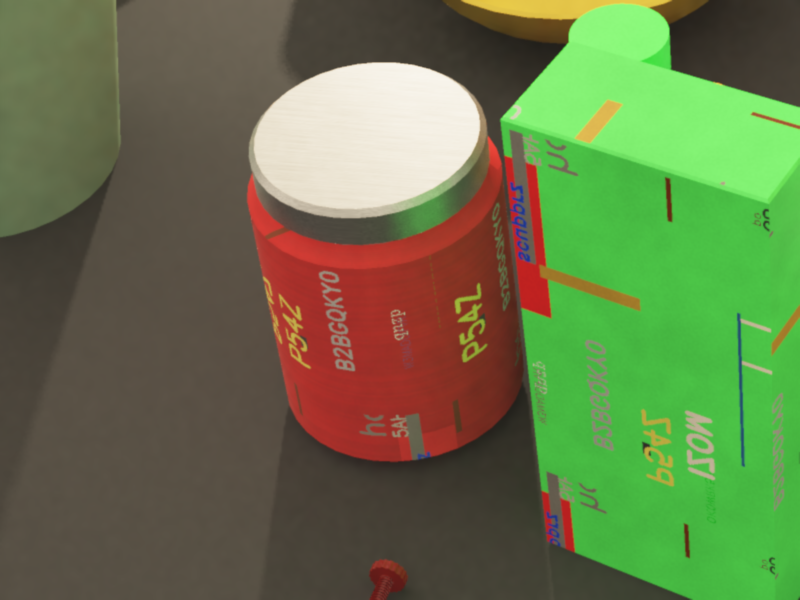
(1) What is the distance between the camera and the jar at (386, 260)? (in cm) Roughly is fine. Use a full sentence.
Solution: Relative to the camera, the jar at (386, 260) sits at a depth of 76 centimeters.
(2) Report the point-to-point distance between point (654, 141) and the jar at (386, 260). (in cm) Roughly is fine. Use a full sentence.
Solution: As the crow flies, point (654, 141) to the jar at (386, 260) is 13 centimeters.
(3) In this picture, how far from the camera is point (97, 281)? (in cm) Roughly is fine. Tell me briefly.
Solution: The depth at point (97, 281) is 91 centimeters.
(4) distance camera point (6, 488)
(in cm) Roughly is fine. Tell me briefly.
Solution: The distance between the lens and point (6, 488) is 84 centimeters.
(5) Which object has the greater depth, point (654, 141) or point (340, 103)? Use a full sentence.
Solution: Comparing point (340, 103) and point (654, 141), the more distant object is point (340, 103).
